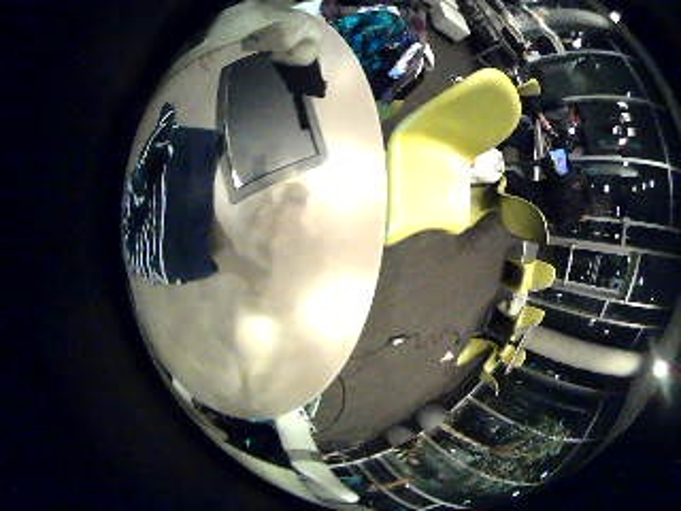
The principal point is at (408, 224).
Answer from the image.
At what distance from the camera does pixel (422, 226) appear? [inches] 28 inches
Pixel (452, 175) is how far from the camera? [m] 0.74 meters
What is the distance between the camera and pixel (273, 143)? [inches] 5 inches
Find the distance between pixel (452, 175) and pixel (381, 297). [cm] 93 centimeters
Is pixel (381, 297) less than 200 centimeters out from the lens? Yep
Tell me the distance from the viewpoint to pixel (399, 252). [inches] 45 inches
